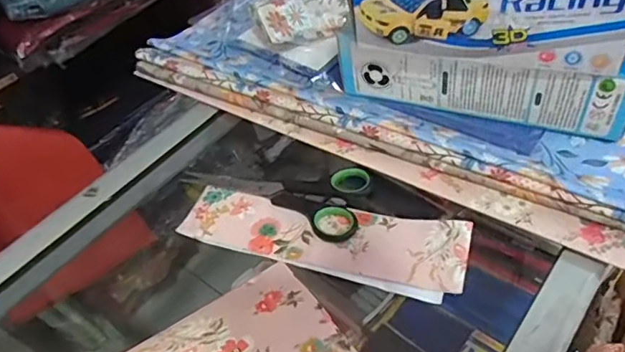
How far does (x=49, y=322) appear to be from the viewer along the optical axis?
136.7 cm

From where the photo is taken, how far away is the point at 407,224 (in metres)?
0.38

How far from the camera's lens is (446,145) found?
0.40 metres

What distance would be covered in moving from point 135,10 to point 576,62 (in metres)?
0.84

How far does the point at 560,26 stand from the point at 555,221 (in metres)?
0.14

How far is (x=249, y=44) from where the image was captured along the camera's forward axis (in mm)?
544

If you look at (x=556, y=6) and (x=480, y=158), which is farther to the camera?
(x=480, y=158)

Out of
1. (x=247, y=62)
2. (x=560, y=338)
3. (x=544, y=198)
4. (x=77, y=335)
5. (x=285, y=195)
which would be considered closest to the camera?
(x=560, y=338)

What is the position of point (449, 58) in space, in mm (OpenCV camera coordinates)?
(107, -92, 401)

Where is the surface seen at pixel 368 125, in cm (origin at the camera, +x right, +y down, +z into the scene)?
(4.7, -4.2, 43.0)

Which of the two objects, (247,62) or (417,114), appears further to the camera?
(247,62)

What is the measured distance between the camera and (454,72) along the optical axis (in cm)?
41.0

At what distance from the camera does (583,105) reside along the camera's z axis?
1.261 ft

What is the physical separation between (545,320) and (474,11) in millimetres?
213

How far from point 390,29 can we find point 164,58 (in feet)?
0.81

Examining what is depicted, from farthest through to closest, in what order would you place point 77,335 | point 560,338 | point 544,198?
point 77,335
point 544,198
point 560,338

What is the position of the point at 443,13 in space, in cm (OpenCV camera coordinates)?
(9.3, -11.5, 36.5)

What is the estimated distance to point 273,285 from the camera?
313 millimetres

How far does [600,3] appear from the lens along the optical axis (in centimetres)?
31.9

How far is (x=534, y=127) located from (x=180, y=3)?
88.0cm

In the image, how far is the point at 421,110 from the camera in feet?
1.48

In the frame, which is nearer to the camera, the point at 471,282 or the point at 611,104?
the point at 611,104

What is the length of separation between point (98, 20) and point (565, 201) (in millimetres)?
847
